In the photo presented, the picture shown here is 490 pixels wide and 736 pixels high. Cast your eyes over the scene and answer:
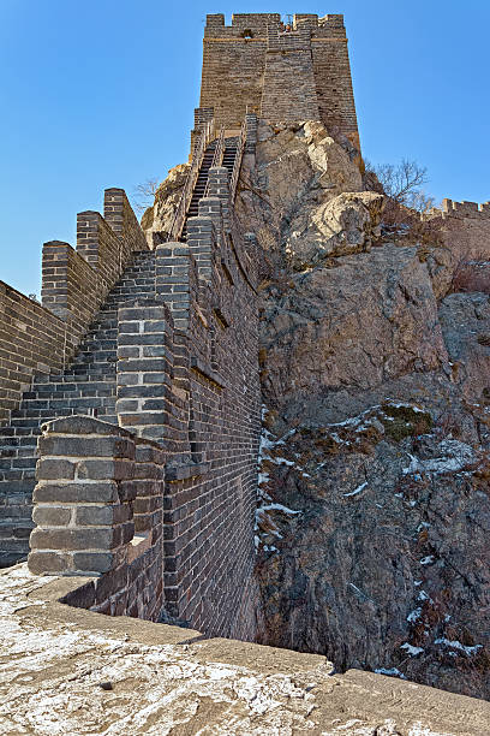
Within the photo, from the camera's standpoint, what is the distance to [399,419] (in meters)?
11.6

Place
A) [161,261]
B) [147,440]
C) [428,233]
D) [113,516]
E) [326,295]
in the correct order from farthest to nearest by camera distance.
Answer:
[428,233] > [326,295] > [161,261] > [147,440] > [113,516]

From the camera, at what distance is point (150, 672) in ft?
5.06

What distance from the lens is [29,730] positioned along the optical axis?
4.03 feet

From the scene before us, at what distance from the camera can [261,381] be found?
1226cm

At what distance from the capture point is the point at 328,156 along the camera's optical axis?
15844mm

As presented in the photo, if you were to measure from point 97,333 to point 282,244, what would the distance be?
7573mm

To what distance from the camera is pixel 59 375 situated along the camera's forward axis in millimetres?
6945

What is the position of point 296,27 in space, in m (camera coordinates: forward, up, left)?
(19.91, 13.88, -2.08)

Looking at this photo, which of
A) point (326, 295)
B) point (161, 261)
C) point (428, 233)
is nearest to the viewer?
point (161, 261)

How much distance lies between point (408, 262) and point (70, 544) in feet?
41.5

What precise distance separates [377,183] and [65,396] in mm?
15599

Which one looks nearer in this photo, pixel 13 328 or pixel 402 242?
pixel 13 328

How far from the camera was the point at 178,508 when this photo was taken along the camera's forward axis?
13.2ft

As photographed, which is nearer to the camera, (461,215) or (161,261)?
(161,261)

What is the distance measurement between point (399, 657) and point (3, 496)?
7095 mm

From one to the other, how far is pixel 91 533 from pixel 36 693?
3.88ft

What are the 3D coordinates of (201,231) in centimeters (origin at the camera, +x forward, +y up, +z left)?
(641, 179, 58)

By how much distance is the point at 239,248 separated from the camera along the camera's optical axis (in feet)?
30.9

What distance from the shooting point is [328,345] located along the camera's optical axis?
12.5 metres

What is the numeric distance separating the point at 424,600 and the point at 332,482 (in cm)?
269

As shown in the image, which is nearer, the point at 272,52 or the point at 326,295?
the point at 326,295

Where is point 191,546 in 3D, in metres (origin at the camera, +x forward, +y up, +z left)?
(4.44, -1.62, 0.49)
